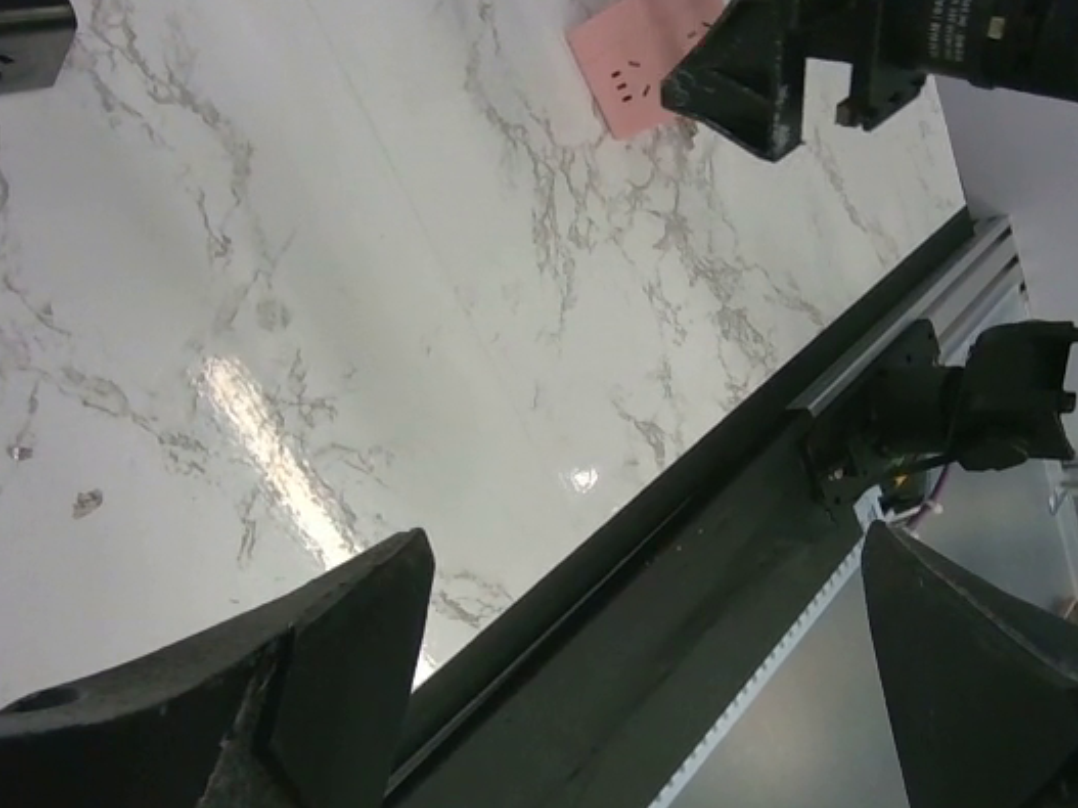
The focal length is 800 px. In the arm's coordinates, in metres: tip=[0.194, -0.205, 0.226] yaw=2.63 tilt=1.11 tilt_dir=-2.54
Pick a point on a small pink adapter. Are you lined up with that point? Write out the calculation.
Small pink adapter: at (633, 41)
Going straight down, the gripper lands at: (274, 514)
Offset right in the picture ≈ 0.147 m
Offset up in the picture ≈ 0.227 m
Picture right, in the arm's axes = (cos(yaw), sin(yaw)) = (cos(2.63), sin(2.63)) = (-0.872, 0.490)
Picture up, in the arm's axes = (-sin(yaw), cos(yaw)) = (-0.490, -0.872)
Move = offset right × picture right + offset up × picture up = 0.147 × (-0.872, 0.490) + 0.227 × (-0.490, -0.872) = (-0.239, -0.126) m
Target = tip + move = (0.194, -0.205) + (-0.239, -0.126) = (-0.045, -0.331) m
Distance to move = √((-0.239)² + (-0.126)²) = 0.270 m
Lined up (within 0.02 m)? 0.270 ≥ 0.02, so no
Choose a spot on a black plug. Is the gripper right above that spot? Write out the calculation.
Black plug: at (29, 11)
Going straight down, the gripper lands at: (274, 514)
Offset right in the picture ≈ -0.085 m
Offset up in the picture ≈ 0.139 m
Picture right, in the arm's axes = (cos(yaw), sin(yaw)) = (cos(2.63), sin(2.63)) = (-0.872, 0.490)
Picture up, in the arm's axes = (-sin(yaw), cos(yaw)) = (-0.490, -0.872)
Move = offset right × picture right + offset up × picture up = -0.085 × (-0.872, 0.490) + 0.139 × (-0.490, -0.872) = (0.006, -0.163) m
Target = tip + move = (0.194, -0.205) + (0.006, -0.163) = (0.200, -0.368) m
Distance to move = √(0.006² + (-0.163)²) = 0.163 m
Lined up (within 0.02 m)? 0.163 ≥ 0.02, so no
